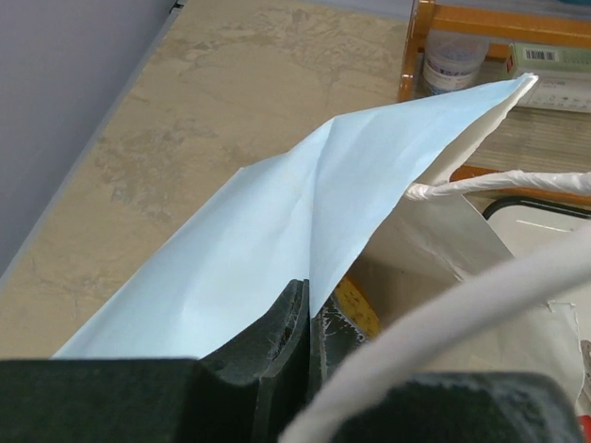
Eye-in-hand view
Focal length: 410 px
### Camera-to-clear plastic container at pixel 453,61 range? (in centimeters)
38 centimetres

